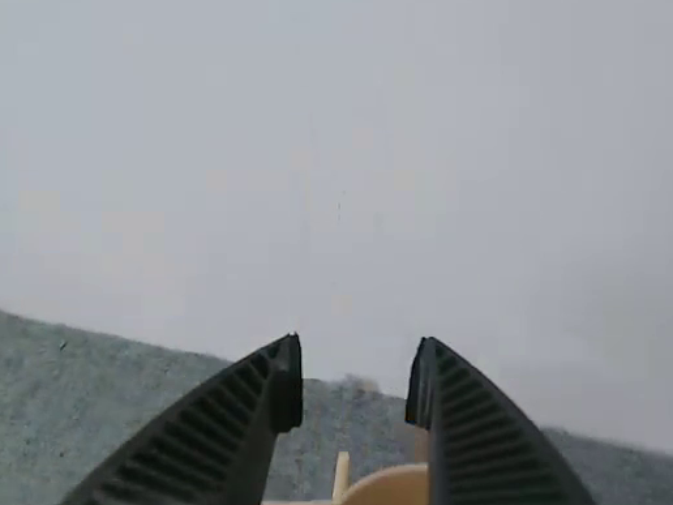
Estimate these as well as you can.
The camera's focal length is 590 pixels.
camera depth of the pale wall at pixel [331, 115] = 39.6 cm
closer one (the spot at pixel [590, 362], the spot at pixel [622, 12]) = the spot at pixel [622, 12]
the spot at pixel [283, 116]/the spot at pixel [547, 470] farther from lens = the spot at pixel [283, 116]
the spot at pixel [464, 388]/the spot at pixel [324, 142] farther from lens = the spot at pixel [324, 142]
